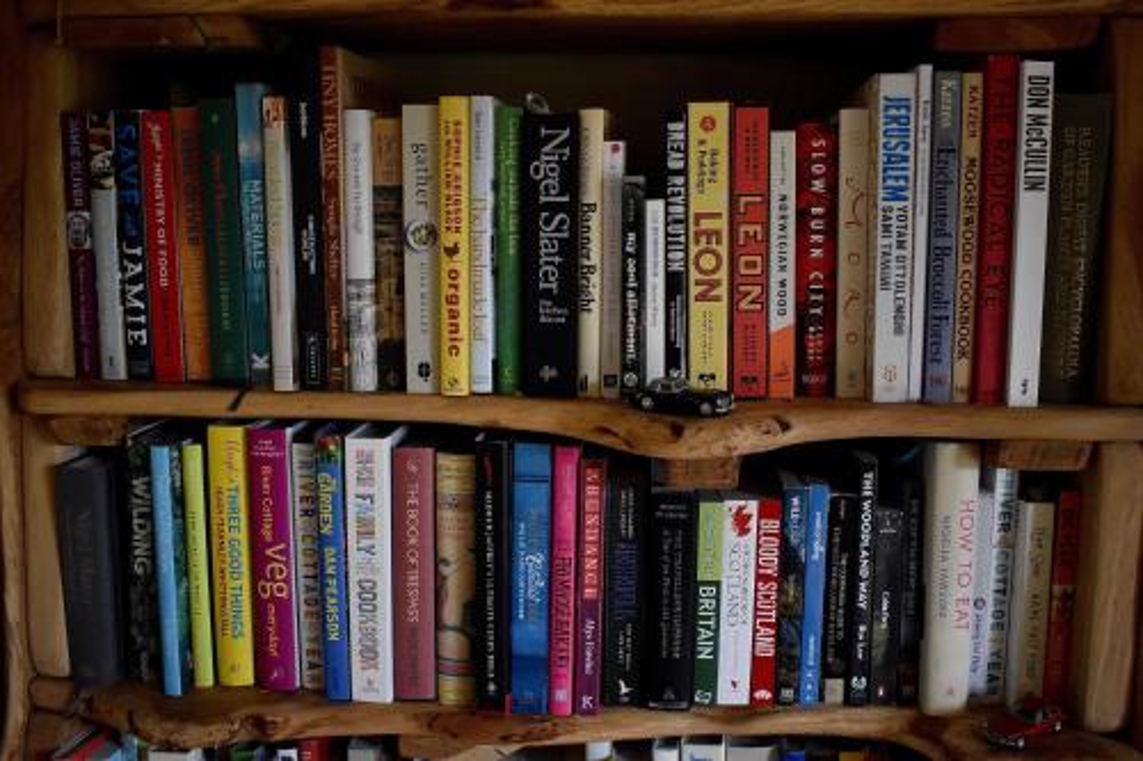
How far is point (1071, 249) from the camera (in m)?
0.957
